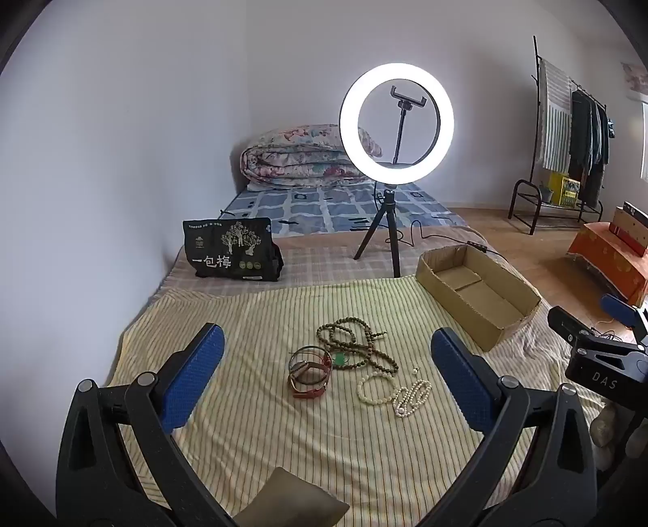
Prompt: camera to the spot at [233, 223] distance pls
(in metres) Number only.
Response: 0.52

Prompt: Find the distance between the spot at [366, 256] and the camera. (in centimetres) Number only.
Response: 65

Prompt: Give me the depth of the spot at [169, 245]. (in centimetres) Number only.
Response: 61

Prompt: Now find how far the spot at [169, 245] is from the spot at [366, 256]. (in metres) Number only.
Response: 0.55

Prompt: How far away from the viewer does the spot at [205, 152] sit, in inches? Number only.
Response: 33

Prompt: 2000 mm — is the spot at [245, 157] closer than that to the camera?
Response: yes

